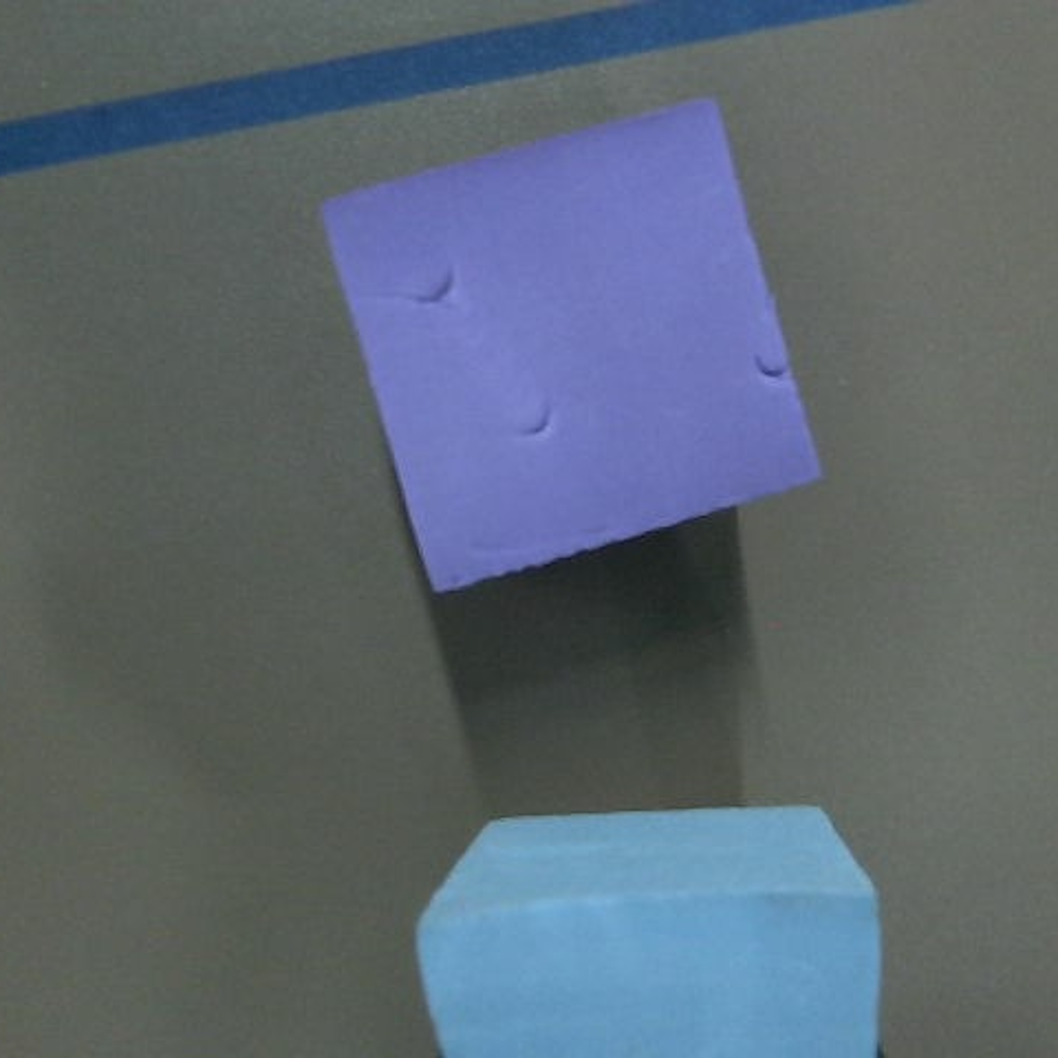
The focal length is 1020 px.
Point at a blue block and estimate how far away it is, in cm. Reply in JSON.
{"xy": [651, 929], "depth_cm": 12.3}
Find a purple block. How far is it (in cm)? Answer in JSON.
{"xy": [571, 342], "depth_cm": 14.8}
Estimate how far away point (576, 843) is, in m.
0.15
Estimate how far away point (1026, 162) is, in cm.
21.5
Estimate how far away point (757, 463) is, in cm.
15.0
